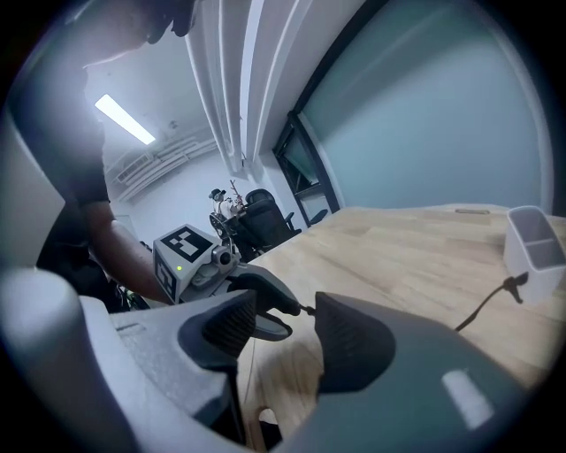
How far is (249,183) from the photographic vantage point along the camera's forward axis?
9.491 ft

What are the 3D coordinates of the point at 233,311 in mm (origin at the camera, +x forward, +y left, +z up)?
(68, 30, -51)

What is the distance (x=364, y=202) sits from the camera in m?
1.11

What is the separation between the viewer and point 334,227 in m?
0.63

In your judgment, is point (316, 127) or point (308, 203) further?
point (308, 203)

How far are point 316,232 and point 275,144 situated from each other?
1.82 meters

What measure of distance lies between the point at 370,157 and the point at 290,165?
4.915 ft

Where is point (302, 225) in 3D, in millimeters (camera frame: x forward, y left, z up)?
(2323, -314, 12)

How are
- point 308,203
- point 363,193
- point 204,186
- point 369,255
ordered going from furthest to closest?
point 204,186, point 308,203, point 363,193, point 369,255

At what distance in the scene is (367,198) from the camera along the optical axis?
1.06m

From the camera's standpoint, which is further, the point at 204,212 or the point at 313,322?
the point at 204,212

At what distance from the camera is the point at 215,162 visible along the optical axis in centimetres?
266.5

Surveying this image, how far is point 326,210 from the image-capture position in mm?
1129

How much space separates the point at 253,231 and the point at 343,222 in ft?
2.25

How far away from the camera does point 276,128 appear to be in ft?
4.71

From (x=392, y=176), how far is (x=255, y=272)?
1.06 metres

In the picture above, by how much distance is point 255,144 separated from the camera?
6.495 feet

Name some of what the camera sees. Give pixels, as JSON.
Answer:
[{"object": "glasses", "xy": [510, 284]}]
